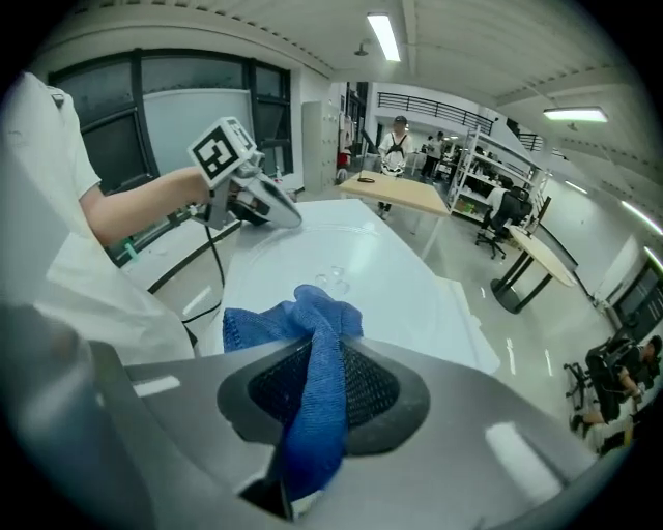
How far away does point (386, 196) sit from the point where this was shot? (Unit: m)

1.20

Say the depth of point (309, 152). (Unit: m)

2.64

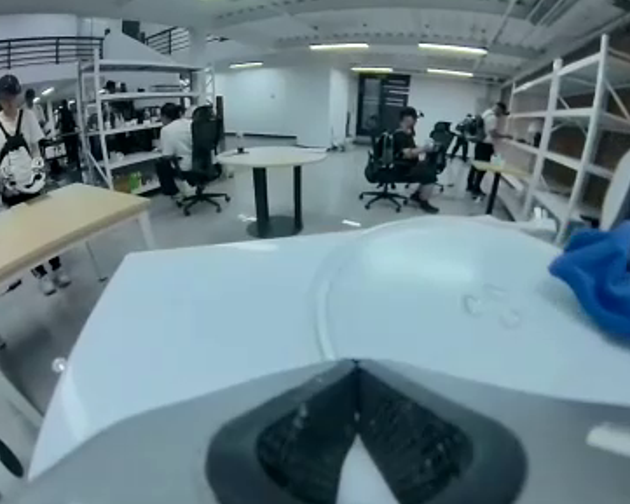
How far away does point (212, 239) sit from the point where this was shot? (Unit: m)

2.31

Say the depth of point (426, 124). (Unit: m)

4.65

